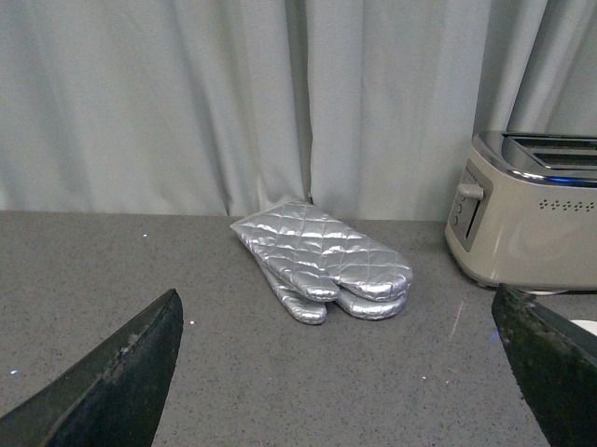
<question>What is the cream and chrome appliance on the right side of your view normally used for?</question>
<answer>It is normally used for toasting bread.</answer>
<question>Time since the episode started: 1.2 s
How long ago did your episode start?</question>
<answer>1.2 seconds ago</answer>
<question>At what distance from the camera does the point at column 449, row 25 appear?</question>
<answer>Its depth is about 504mm.</answer>
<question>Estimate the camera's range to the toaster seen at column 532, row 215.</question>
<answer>It's about 451mm away.</answer>
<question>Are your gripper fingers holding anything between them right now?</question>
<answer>No, there is nothing held between the gripper fingers.</answer>
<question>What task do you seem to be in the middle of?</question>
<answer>Possibly reaching for the silver mitts</answer>
